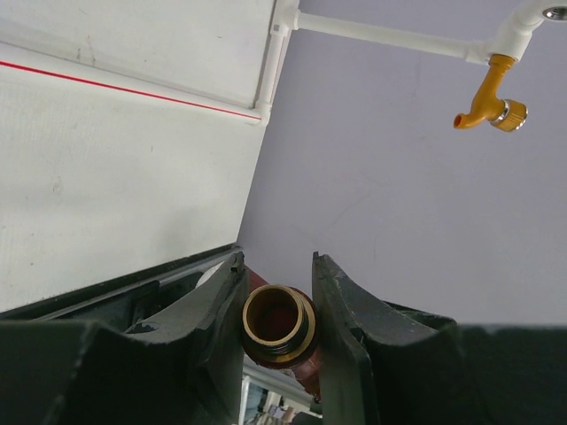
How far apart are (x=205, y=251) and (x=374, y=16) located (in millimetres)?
615

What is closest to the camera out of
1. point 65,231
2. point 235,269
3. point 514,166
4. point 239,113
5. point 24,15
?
point 235,269

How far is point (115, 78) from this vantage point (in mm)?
329

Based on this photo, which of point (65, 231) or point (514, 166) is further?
point (514, 166)

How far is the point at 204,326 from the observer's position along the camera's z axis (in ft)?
0.23

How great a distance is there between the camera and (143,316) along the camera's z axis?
49.7cm

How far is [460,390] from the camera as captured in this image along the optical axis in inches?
1.20

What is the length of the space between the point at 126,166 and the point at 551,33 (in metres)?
0.80

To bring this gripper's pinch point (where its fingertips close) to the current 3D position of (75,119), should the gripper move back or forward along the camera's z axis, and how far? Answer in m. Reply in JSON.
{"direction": "forward", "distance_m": 0.160}

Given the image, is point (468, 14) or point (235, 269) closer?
point (235, 269)

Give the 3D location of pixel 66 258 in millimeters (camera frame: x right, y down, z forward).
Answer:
(-221, 42, 349)

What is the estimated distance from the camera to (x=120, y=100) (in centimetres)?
35.0

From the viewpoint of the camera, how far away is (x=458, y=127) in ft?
1.48

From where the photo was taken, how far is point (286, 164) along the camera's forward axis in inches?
32.31

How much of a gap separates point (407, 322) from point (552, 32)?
853 millimetres

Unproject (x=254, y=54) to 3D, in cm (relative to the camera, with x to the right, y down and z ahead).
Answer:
(-5.4, -28.9, 61.1)

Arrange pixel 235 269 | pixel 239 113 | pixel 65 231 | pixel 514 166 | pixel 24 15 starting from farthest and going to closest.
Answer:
1. pixel 514 166
2. pixel 239 113
3. pixel 65 231
4. pixel 24 15
5. pixel 235 269

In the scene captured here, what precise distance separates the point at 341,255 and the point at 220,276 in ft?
2.33

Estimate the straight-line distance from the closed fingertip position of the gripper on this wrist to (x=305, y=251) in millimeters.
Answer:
676

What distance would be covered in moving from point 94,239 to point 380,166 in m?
0.59

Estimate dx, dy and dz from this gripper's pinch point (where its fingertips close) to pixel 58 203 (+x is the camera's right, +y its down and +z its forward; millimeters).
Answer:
(-209, -31, 171)

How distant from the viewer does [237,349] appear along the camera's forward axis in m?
0.09

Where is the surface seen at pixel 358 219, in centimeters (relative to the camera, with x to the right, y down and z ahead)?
(16.4, 0.3, 78.3)

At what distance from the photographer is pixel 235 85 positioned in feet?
1.89

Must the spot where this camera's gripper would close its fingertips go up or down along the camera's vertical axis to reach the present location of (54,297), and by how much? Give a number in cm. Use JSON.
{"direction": "down", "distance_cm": 6.4}

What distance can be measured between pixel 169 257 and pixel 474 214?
1.981 ft

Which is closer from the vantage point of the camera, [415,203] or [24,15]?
[24,15]
